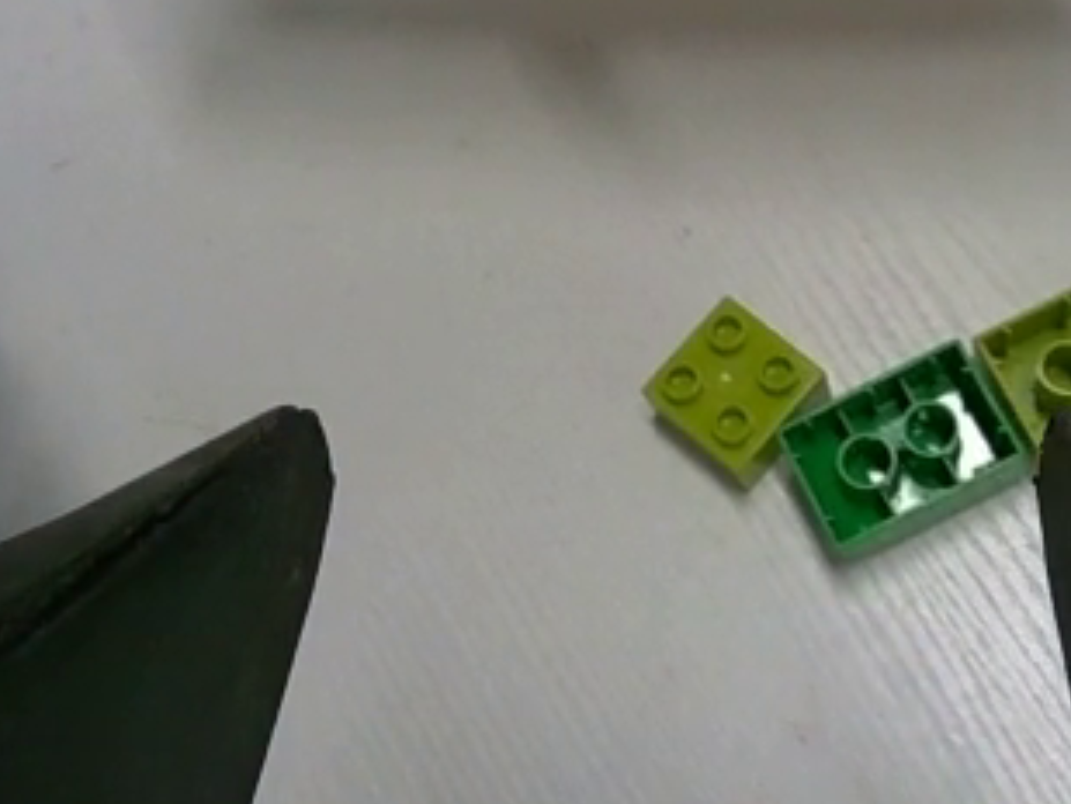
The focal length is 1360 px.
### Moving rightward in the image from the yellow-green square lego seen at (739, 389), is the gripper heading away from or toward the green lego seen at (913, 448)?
toward

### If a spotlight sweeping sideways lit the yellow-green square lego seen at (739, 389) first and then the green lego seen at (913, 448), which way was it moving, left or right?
right

